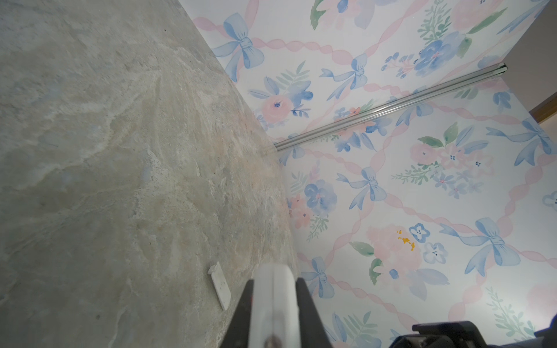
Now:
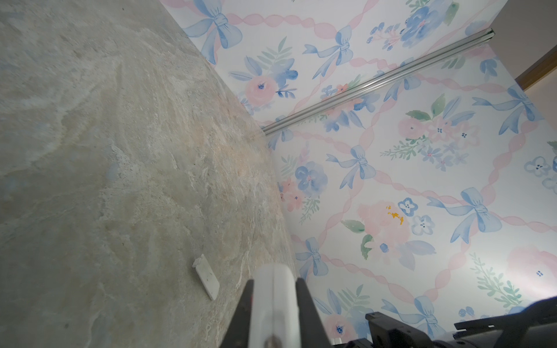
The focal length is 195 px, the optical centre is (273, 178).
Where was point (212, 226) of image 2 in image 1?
[227, 235]
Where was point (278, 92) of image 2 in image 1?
[293, 111]
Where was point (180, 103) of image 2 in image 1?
[206, 115]
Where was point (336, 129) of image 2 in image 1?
[347, 149]
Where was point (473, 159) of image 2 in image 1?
[488, 189]
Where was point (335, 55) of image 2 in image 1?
[350, 79]
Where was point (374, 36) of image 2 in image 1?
[389, 65]
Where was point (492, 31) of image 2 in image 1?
[504, 66]
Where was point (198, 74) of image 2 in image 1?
[222, 90]
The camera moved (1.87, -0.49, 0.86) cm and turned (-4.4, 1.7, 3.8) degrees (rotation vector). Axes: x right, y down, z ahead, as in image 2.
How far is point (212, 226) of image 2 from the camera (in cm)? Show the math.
Same point in image 1: (227, 235)
Lens distortion: small
Corrected for the turn = (227, 235) rotated by (4.4, -1.7, -3.8) degrees = (225, 222)
Shift in x = 225 − 212 = 13 px
Pixels from centre = 225 − 273 = -48 px
Depth = (focal length × move right − pixels from centre × move ahead) / shift = (195 × 1.87 − (-48) × 0.86) / 13 = (364.65 − (-41.28)) / 13 = 405.93 / 13 = 31.2 cm
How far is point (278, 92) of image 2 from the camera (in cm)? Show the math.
Same point in image 1: (293, 111)
Lens distortion: small, but non-square pixels can throw off triangulation
Depth by eye ≈ 76.0 cm
